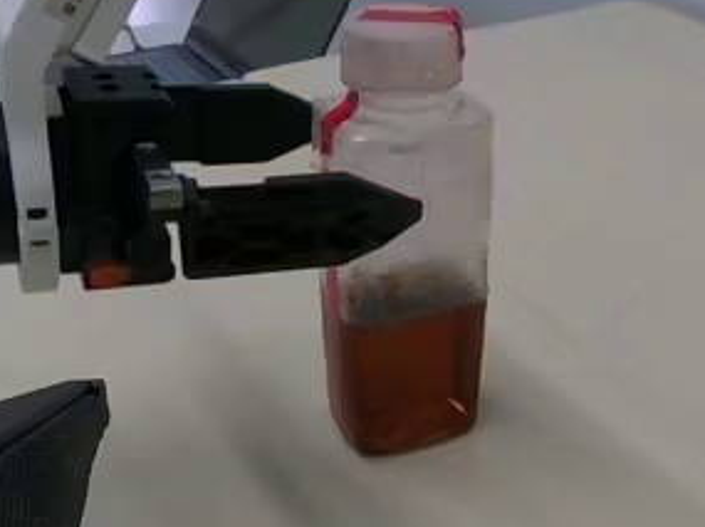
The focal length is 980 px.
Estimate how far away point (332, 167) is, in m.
0.29
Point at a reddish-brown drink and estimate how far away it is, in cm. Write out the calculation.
Location: (409, 374)
Edges: (405, 6), (405, 451)
Apparent span = 451 − 6 = 445 px
Actual span ≈ 15.1 cm
Depth = focal length × actual span / apparent span = 980 × 15.1 / 445 = 33.3 cm
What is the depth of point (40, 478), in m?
0.08
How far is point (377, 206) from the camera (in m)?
0.28
